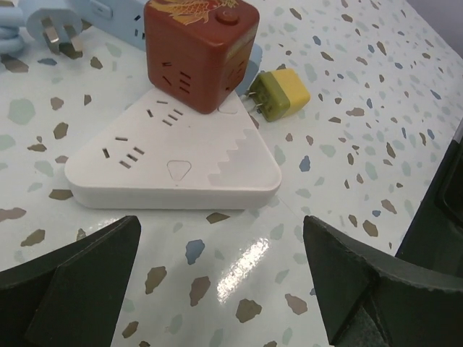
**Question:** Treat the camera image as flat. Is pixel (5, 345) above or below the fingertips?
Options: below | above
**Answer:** below

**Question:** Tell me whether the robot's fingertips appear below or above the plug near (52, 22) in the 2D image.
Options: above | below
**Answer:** below

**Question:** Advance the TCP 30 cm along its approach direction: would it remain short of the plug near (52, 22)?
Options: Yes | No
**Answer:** No

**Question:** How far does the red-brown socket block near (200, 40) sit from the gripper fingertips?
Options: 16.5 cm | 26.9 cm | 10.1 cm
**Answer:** 10.1 cm

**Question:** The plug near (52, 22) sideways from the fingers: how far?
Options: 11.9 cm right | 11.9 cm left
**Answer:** 11.9 cm left

